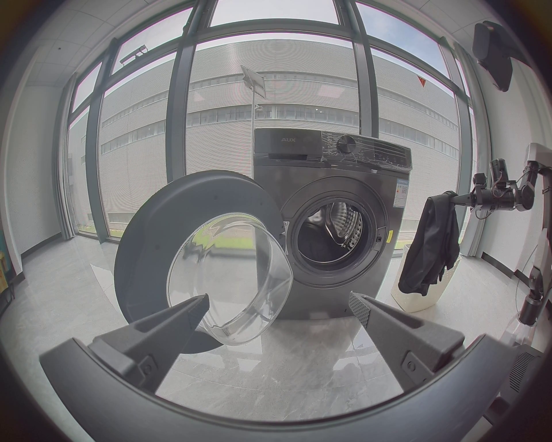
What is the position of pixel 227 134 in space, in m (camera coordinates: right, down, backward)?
(-0.365, -0.653, -1.006)

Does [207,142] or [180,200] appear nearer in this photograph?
[180,200]

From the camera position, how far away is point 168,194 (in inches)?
7.61

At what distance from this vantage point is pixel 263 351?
0.51 meters

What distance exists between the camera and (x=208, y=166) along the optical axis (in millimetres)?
1085

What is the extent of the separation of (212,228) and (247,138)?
98.0 cm

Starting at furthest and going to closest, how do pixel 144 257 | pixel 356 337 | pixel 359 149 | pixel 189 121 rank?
pixel 189 121, pixel 356 337, pixel 359 149, pixel 144 257

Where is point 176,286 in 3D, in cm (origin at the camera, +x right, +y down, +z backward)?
(-17.3, 11.5, -22.0)

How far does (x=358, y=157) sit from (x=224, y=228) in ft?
1.48

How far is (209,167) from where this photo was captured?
1.09 m

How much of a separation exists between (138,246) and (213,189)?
0.15 metres

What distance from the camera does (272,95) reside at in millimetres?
904

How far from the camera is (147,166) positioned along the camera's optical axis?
1.02 meters

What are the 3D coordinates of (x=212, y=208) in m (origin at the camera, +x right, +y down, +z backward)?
(-0.114, -0.022, -0.257)

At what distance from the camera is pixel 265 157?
0.44 metres

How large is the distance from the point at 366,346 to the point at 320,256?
1.633 ft

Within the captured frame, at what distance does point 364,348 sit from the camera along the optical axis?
48.5 centimetres

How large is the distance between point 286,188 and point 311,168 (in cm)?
10.1

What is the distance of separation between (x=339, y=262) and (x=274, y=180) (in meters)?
0.45

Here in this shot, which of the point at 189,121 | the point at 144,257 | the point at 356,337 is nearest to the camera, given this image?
the point at 144,257

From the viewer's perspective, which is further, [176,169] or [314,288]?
[176,169]

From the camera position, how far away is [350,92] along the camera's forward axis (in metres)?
0.86
